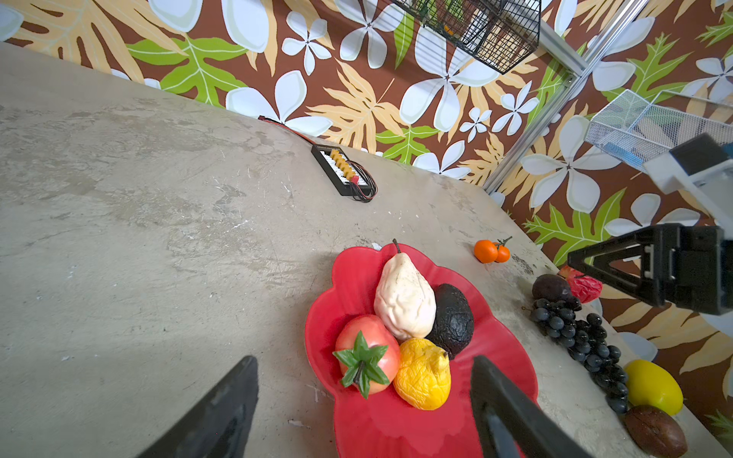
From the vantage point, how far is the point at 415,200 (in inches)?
23.15

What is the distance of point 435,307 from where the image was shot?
0.908 ft

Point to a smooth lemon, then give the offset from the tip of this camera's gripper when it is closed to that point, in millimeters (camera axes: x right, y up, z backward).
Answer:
[653,386], offset (414, -165, -275)

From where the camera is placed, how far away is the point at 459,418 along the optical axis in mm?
261

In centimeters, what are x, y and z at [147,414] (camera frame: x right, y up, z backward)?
(-14.5, -11.8, -17.2)

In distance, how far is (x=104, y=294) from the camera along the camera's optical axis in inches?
8.20

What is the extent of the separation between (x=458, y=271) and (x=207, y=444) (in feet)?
1.447

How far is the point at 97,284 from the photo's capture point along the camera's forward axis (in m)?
0.211

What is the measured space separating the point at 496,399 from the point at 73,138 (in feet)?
1.540

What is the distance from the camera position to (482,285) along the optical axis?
0.456 m

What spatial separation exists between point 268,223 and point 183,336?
0.518 feet

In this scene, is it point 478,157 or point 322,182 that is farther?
point 478,157

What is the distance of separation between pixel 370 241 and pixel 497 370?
32.6 centimetres

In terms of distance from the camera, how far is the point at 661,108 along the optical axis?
581 mm

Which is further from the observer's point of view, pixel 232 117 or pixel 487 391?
pixel 232 117

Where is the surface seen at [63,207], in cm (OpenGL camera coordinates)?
(-28.4, 1.6, -24.2)

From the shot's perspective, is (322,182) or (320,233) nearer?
(320,233)

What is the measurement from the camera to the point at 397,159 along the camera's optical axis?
75.6 centimetres

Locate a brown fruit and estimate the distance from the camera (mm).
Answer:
(655, 432), 327 mm
